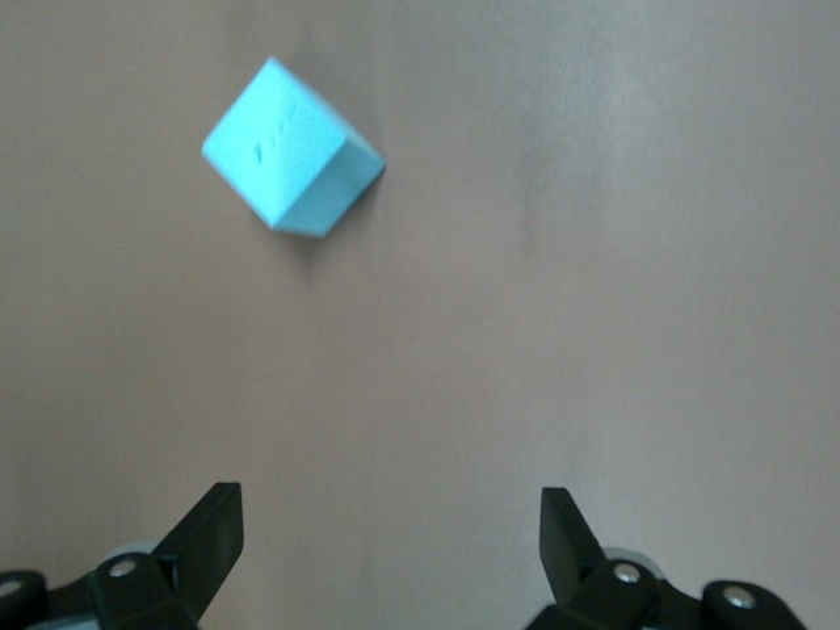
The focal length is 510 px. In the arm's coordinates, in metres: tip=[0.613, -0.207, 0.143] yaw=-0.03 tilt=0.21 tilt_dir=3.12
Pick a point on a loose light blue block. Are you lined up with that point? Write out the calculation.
Loose light blue block: pixel (290, 148)
Where the gripper would land: (459, 400)
Offset right in the image ≈ -0.074 m
Offset up in the image ≈ 0.140 m
Image right, in the arm's axes = (cos(yaw), sin(yaw)) = (cos(-0.03), sin(-0.03)) = (1.000, -0.030)
Image up, in the arm's axes = (-sin(yaw), cos(yaw)) = (0.030, 1.000)
Move = offset right · image right + offset up · image up = -0.074 · (1.000, -0.030) + 0.140 · (0.030, 1.000) = (-0.070, 0.142) m
New position = tip + move = (0.613, -0.207) + (-0.070, 0.142) = (0.543, -0.065) m
Distance to move = √((-0.070)² + 0.142²) = 0.158 m
Lined up (within 0.02 m)? 0.158 ≥ 0.02, so no
